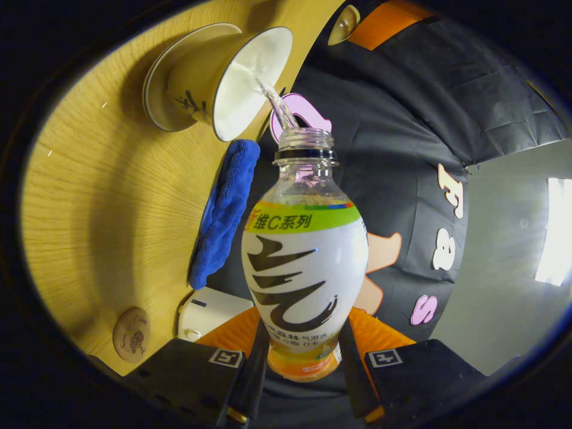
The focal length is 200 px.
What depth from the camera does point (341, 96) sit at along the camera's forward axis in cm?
68.4

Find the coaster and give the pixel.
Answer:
[131,333]

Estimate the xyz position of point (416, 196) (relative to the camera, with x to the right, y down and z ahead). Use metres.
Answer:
(0.582, -0.095, 0.711)

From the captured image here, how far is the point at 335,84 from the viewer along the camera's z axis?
26.18 inches

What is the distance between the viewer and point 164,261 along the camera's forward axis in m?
0.239

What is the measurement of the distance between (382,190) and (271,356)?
29.08 inches

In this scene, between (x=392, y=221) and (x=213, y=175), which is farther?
(x=392, y=221)

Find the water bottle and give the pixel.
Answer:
[305,262]

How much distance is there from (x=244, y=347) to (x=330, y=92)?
3.125 ft

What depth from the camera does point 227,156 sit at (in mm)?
331

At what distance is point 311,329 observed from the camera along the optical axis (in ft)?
0.251

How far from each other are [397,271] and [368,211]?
12.69 inches

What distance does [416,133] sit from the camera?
74.4cm

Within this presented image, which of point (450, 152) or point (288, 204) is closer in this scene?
point (288, 204)

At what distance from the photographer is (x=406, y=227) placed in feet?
2.252

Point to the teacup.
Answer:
[235,77]

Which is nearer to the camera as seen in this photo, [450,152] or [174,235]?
[174,235]

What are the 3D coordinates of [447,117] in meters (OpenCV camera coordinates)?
(0.765, -0.562, 0.557)

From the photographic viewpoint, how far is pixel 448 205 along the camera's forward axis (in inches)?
29.80
